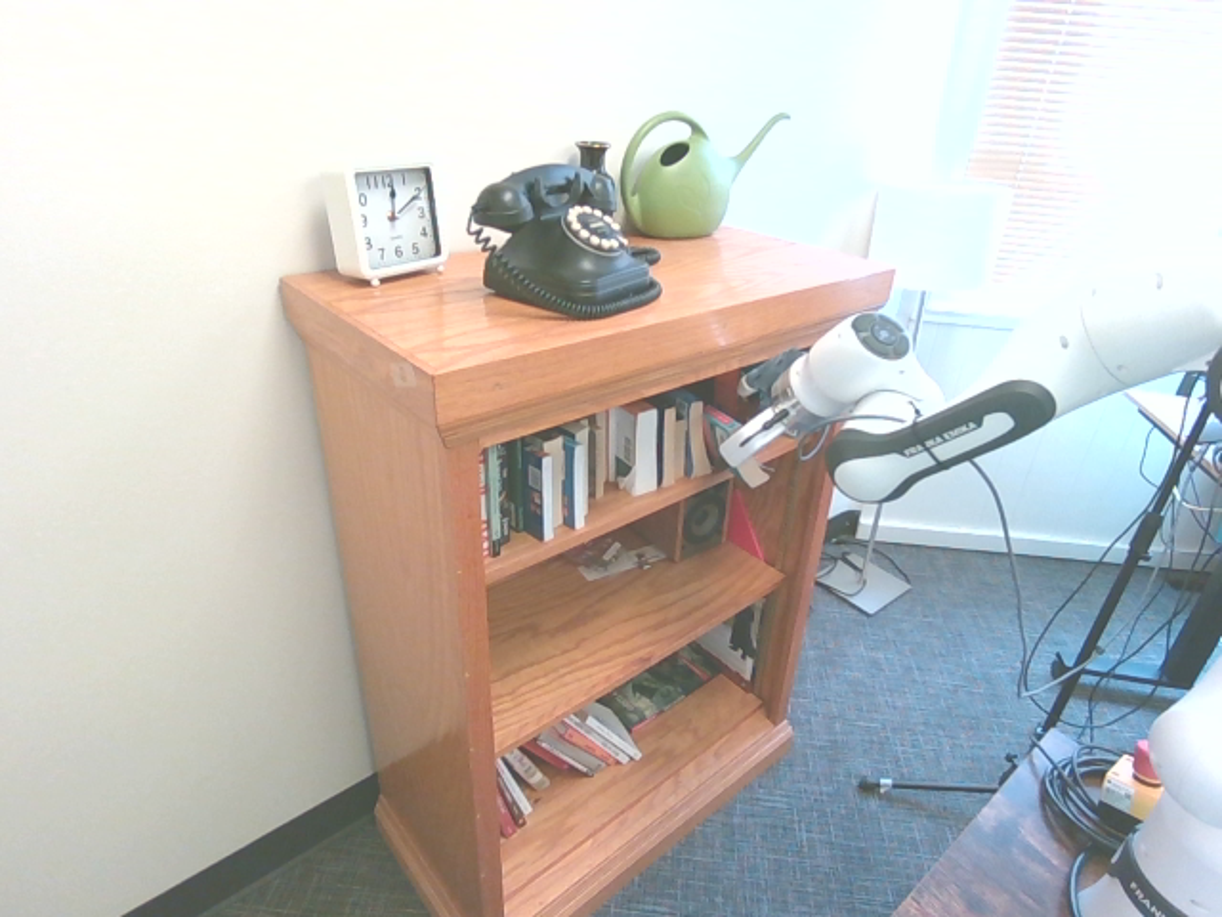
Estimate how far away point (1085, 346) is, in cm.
67.2
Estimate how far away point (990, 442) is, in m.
0.74
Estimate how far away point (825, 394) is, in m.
0.91
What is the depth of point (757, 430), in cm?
95.3
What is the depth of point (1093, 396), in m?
0.70
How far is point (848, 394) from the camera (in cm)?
89.0
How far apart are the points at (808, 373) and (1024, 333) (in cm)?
25.0
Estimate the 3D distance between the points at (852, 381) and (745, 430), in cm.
15.4
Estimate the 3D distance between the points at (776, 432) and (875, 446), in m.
0.17
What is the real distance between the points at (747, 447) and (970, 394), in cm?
29.7
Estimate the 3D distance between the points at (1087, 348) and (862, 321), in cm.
23.9
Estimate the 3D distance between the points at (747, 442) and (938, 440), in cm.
24.8
